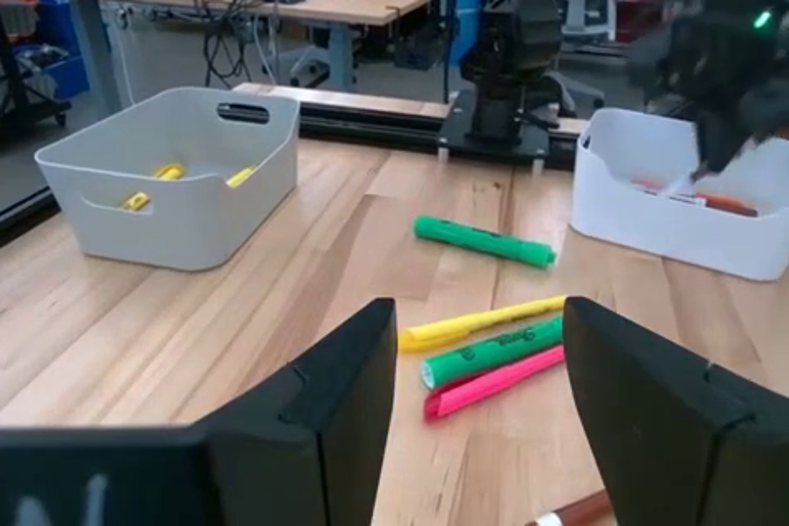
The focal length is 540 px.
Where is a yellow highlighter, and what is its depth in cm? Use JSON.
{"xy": [138, 196], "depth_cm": 38.9}
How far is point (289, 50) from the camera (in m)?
3.08
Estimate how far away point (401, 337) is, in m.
0.36
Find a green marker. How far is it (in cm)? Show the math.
Pixel: (499, 244)
Opposite edges: (414, 224), (554, 259)
Apparent size = √((554 − 414)² + (259 − 224)²) = 144 px
Actual size ≈ 12.1 cm
Distance = focal length × actual size / apparent size = 540 × 12.1 / 144 = 45.4 cm
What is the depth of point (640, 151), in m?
0.56
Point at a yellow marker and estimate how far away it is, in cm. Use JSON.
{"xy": [428, 336], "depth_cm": 35.6}
